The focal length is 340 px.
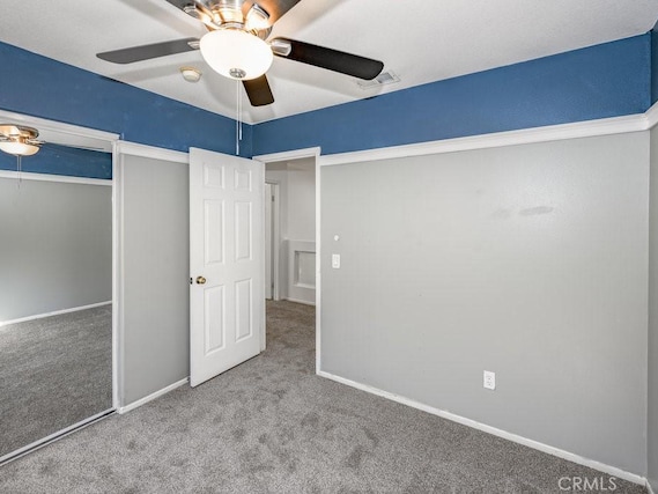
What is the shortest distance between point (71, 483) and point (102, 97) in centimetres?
235

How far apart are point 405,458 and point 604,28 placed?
2584mm

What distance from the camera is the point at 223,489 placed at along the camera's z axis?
1.76 meters

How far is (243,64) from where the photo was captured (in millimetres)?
1180

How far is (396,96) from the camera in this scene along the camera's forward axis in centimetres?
257

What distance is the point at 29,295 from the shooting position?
2.41 meters

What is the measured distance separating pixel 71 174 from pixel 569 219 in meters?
3.24

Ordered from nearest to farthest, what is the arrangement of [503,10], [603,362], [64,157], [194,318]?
[503,10] → [603,362] → [64,157] → [194,318]

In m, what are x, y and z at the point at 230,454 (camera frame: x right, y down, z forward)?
(-0.59, 1.25, 2.03)

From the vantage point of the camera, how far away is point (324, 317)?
3.05m

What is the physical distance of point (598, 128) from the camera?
1.84m

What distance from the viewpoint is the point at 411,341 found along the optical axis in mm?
2568

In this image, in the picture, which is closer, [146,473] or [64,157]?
[146,473]

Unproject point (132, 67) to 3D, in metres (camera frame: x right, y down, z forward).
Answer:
(-1.28, -1.17, 2.22)

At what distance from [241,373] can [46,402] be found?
1380 millimetres

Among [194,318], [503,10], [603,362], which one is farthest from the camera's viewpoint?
[194,318]

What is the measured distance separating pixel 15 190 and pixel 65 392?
149cm

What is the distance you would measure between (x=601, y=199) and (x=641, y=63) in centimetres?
74

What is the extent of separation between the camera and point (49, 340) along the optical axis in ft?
8.35

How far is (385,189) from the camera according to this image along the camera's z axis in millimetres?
2625

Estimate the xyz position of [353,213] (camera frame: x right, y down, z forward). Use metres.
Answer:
(0.21, -0.28, 2.81)

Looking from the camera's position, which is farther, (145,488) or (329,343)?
(329,343)

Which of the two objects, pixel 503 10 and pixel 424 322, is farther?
pixel 424 322
